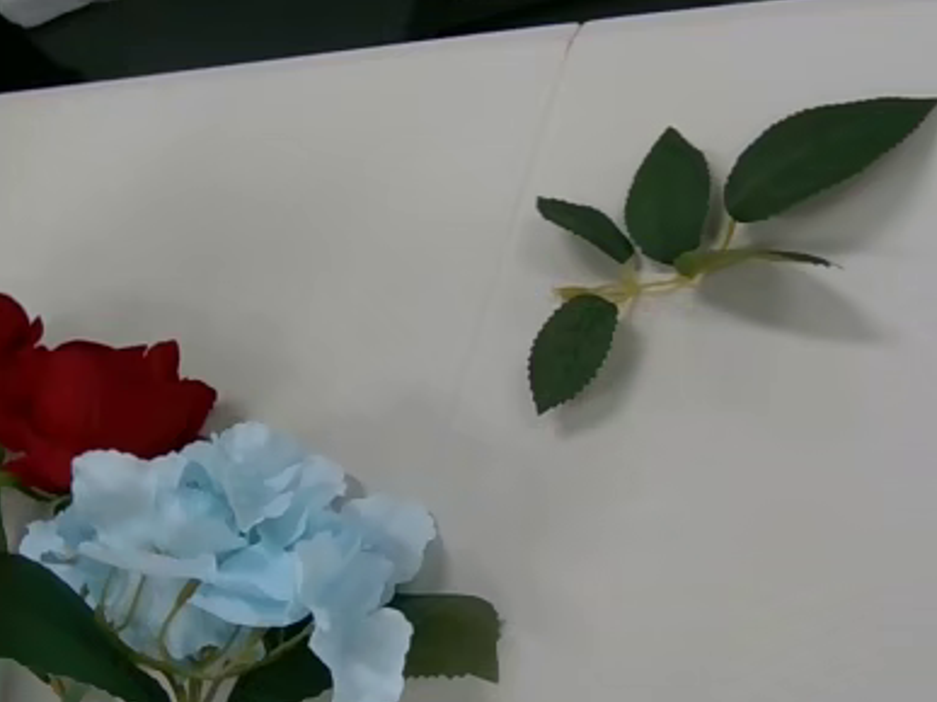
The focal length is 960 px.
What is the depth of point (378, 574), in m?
0.295
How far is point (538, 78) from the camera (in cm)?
39.9
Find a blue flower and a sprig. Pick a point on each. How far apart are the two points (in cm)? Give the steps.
Blue flower: pixel (177, 560), depth ≈ 28.4 cm
Sprig: pixel (667, 211), depth ≈ 33.1 cm
Gap across the image ≈ 19.1 cm
Depth gap = 33.1 - 28.4 = 4.7 cm
Total distance = √(gap across the image² + depth gap²) = √(19.1² + 4.7²) = 19.7 cm
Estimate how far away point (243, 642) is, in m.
0.308
